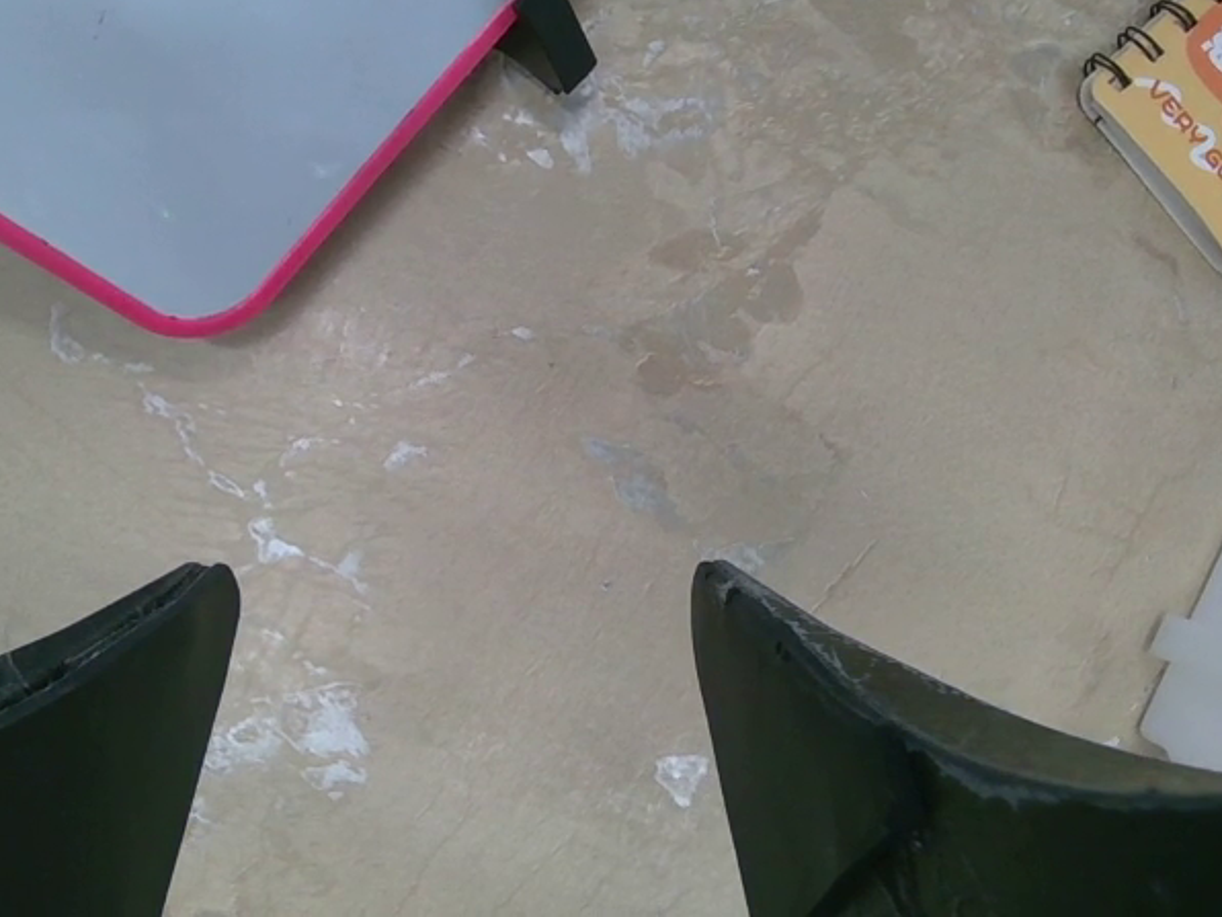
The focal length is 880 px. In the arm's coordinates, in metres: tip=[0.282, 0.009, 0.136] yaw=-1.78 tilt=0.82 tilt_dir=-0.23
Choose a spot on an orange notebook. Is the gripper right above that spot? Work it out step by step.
Orange notebook: at (1218, 97)
Going straight down, the gripper lands at: (470, 511)
Error right in the image ≈ 0.220 m
Error up in the image ≈ 0.122 m
Image right, in the arm's axes = (cos(yaw), sin(yaw)) = (cos(-1.78), sin(-1.78)) = (-0.208, -0.978)
Image up, in the arm's axes = (-sin(yaw), cos(yaw)) = (0.978, -0.208)
Move = error right * image right + error up * image up = 0.220 * (-0.208, -0.978) + 0.122 * (0.978, -0.208) = (0.074, -0.241) m
Target = tip + move = (0.282, 0.009) + (0.074, -0.241) = (0.356, -0.232) m
Length of the move = sqrt(0.074^2 + (-0.241)^2) = 0.252 m
Lined up (within 0.02 m)? 0.252 >= 0.02, so no
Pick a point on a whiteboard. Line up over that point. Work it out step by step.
Whiteboard: at (150, 95)
Going straight down, the gripper lands at: (470, 511)
Error right in the image ≈ -0.071 m
Error up in the image ≈ 0.100 m
Image right, in the arm's axes = (cos(yaw), sin(yaw)) = (cos(-1.78), sin(-1.78)) = (-0.208, -0.978)
Image up, in the arm's axes = (-sin(yaw), cos(yaw)) = (0.978, -0.208)
Move = error right * image right + error up * image up = -0.071 * (-0.208, -0.978) + 0.100 * (0.978, -0.208) = (0.113, 0.049) m
Target = tip + move = (0.282, 0.009) + (0.113, 0.049) = (0.395, 0.058) m
Length of the move = sqrt(0.113^2 + 0.049^2) = 0.123 m
Lined up before moving (within 0.02 m)? 0.123 >= 0.02, so no
